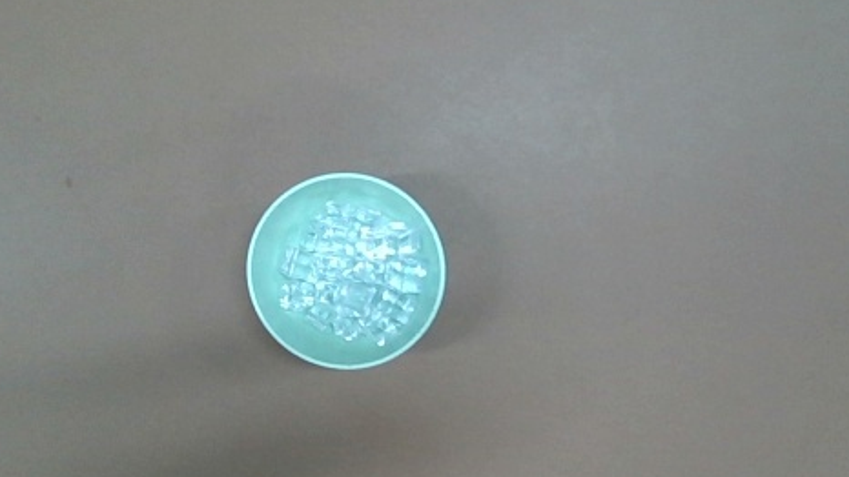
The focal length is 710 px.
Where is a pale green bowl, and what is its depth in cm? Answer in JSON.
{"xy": [268, 315], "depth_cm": 48.9}
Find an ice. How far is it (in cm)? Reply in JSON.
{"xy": [350, 270], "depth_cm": 50.7}
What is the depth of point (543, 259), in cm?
54.1
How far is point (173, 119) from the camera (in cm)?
51.1
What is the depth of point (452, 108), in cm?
52.2
